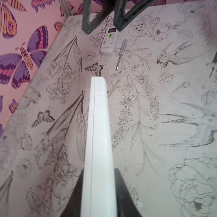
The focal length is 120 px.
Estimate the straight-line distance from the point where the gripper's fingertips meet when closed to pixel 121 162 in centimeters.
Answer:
25.3

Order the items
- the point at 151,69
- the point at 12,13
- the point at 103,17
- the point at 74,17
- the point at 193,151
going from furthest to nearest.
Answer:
the point at 74,17 → the point at 12,13 → the point at 151,69 → the point at 193,151 → the point at 103,17

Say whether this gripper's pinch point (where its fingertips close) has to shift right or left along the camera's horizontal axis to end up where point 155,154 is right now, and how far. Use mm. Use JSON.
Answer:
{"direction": "right", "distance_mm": 125}

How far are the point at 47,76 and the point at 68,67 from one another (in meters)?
0.106

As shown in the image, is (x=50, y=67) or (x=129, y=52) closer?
(x=129, y=52)

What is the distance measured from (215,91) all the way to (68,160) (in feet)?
1.494

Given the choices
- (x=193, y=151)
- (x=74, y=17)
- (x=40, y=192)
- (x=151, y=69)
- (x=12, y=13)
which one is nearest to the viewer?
(x=193, y=151)

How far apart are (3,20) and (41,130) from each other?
424 millimetres

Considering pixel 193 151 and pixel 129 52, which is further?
pixel 129 52

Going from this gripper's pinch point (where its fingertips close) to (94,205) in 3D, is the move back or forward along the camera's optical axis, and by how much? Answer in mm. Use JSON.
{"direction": "back", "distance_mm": 38}

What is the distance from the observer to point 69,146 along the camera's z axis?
1.239ft

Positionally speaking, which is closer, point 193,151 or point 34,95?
point 193,151

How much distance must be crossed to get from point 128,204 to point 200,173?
315 mm

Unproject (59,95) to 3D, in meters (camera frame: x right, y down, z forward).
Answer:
(-0.197, -0.047, 0.469)

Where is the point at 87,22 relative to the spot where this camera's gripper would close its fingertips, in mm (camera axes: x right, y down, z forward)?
(-25, -173, 89)

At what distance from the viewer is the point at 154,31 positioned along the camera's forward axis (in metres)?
0.502

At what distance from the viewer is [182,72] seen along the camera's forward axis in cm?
40.2

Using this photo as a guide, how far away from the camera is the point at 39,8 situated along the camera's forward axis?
56.5cm

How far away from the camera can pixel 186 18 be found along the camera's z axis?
49.4 cm

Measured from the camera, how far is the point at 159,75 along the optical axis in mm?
415

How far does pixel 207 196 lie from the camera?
27.4cm

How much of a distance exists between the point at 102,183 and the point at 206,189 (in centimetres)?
32.7

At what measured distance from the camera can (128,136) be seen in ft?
1.163

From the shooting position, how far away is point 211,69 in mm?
387

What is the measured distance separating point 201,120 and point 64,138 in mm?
394

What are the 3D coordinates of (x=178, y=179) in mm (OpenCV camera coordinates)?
(159, 151, 294)

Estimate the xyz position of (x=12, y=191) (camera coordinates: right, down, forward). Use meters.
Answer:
(-0.294, 0.236, 0.354)
